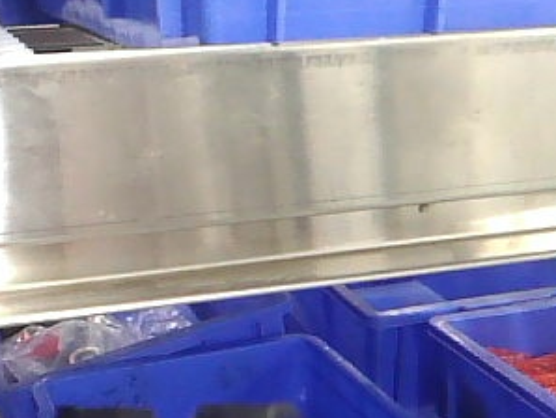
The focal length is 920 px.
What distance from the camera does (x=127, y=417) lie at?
110 millimetres

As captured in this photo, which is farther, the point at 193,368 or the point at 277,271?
the point at 193,368

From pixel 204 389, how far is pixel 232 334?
6.5 centimetres

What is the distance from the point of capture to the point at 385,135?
382mm

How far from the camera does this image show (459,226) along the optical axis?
40.6 cm

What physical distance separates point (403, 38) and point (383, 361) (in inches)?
26.57

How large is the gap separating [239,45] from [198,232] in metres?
0.074

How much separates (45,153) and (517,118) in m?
0.195

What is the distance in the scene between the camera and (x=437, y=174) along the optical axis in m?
0.395

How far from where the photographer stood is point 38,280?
343 mm

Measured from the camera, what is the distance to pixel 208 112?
0.352 meters

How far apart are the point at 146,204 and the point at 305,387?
65.8cm

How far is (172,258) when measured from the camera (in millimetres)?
361

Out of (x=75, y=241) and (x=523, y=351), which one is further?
(x=523, y=351)

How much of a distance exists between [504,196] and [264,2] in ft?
0.439

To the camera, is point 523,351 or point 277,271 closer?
point 277,271

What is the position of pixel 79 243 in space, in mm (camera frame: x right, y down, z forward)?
(-75, 13, 343)

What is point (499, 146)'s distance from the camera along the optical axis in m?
0.397

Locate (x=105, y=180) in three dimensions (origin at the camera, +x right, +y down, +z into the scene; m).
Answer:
(-0.064, -0.011, 0.342)

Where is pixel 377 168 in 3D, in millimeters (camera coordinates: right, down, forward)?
(40, -16, 386)

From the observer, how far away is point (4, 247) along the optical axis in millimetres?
333
